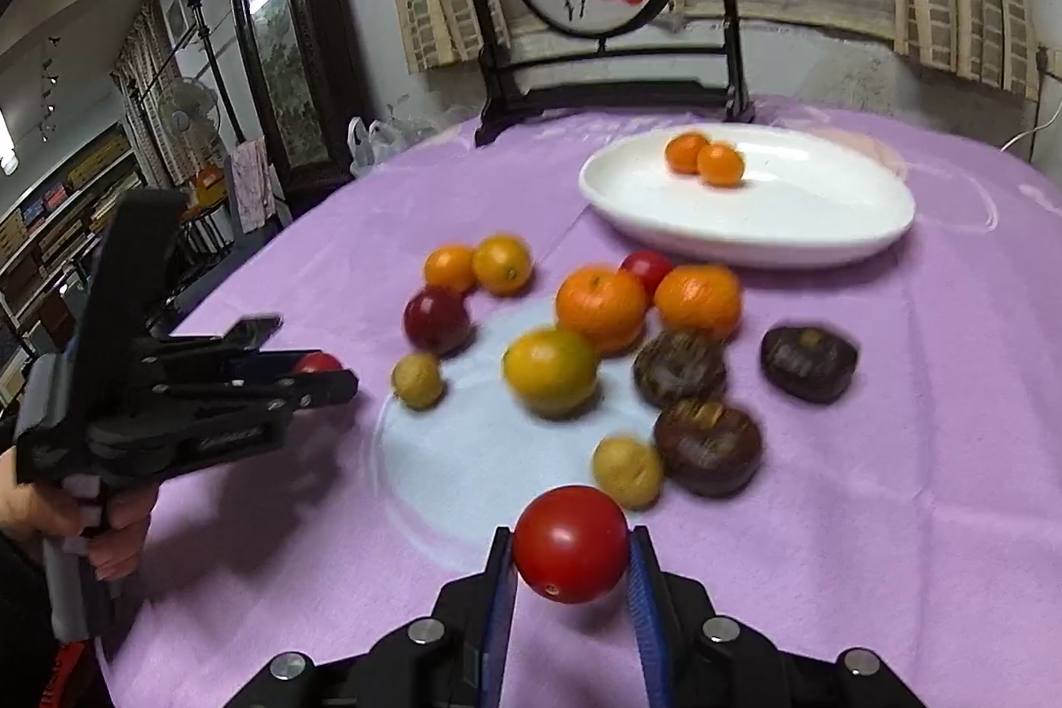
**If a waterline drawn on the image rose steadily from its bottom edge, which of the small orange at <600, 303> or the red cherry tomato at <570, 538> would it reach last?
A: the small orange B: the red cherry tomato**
A

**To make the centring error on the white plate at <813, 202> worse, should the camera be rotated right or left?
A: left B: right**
A

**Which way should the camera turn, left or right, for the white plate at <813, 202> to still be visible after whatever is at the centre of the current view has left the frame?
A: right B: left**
A

